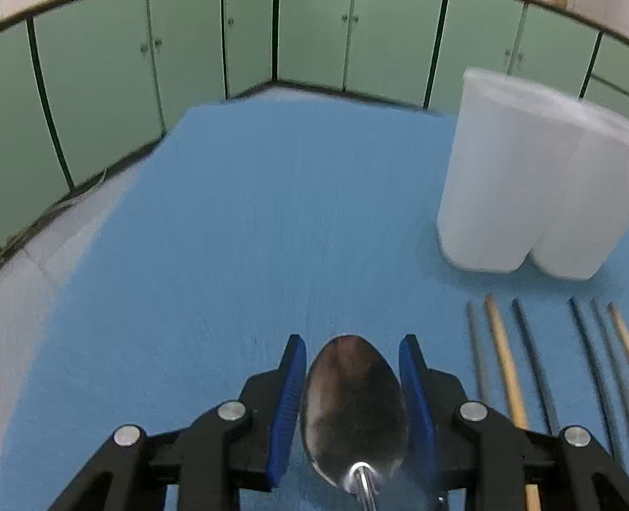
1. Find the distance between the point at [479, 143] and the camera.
0.18 m
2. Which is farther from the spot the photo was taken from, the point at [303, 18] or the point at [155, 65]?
the point at [303, 18]
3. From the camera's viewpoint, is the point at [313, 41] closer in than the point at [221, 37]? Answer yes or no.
no
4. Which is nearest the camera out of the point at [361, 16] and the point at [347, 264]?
the point at [347, 264]
